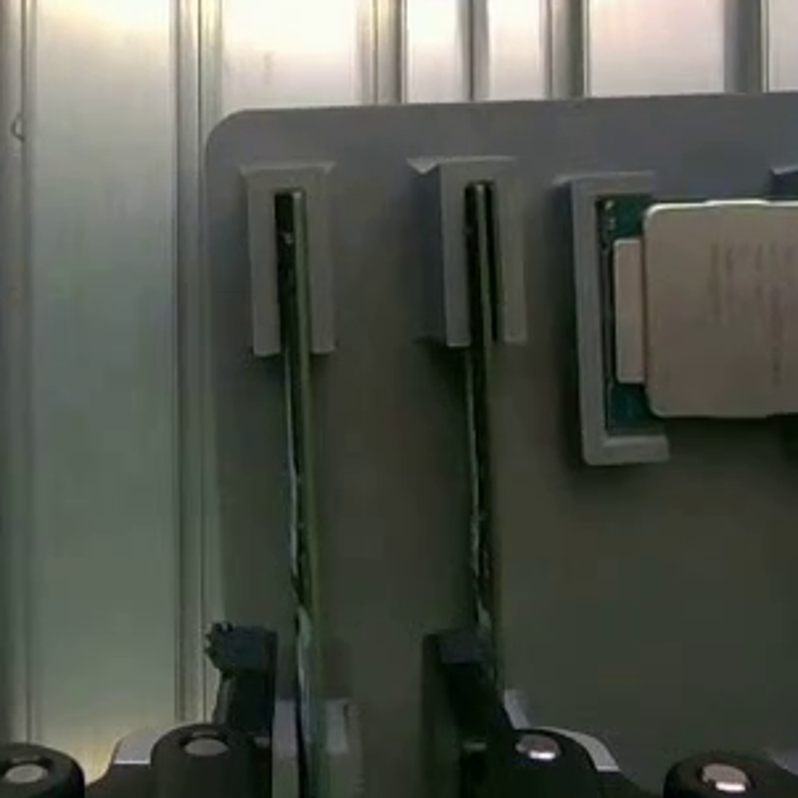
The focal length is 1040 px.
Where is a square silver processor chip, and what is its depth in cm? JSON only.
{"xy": [738, 339], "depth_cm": 20.6}
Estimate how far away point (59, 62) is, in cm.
22.5
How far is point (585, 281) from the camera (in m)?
0.208
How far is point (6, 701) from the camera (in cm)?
22.3
